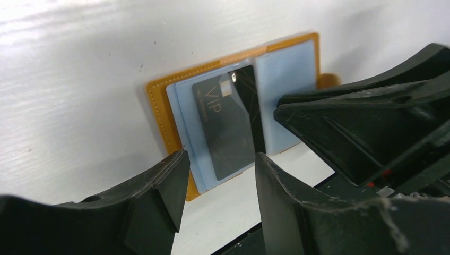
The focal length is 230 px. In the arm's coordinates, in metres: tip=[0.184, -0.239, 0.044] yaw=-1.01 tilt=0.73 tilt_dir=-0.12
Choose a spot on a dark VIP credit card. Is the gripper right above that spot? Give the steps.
Dark VIP credit card: at (221, 108)
Going straight down, the gripper lands at: (199, 137)
Offset right in the picture ≈ 0.019 m
Offset up in the picture ≈ 0.020 m
Picture right, in the arm's axes = (cos(yaw), sin(yaw)) = (cos(-1.01), sin(-1.01)) = (0.532, -0.847)
Picture up, in the arm's axes = (-sin(yaw), cos(yaw)) = (0.847, 0.532)
Move = offset right × picture right + offset up × picture up = 0.019 × (0.532, -0.847) + 0.020 × (0.847, 0.532) = (0.027, -0.005) m
Target = tip + move = (0.184, -0.239) + (0.027, -0.005) = (0.211, -0.244) m
Length of the move = √(0.027² + (-0.005)²) = 0.027 m
Lined up (within 0.02 m)? 0.027 ≥ 0.02, so no
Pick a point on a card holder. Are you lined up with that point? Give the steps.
Card holder: at (239, 83)
Going straight down, the gripper lands at: (199, 137)
Offset right in the picture ≈ 0.035 m
Offset up in the picture ≈ 0.039 m
Picture right, in the arm's axes = (cos(yaw), sin(yaw)) = (cos(-1.01), sin(-1.01)) = (0.532, -0.847)
Picture up, in the arm's axes = (-sin(yaw), cos(yaw)) = (0.847, 0.532)
Move = offset right × picture right + offset up × picture up = 0.035 × (0.532, -0.847) + 0.039 × (0.847, 0.532) = (0.052, -0.009) m
Target = tip + move = (0.184, -0.239) + (0.052, -0.009) = (0.236, -0.248) m
Length of the move = √(0.052² + (-0.009)²) = 0.053 m
Lined up (within 0.02 m)? 0.053 ≥ 0.02, so no
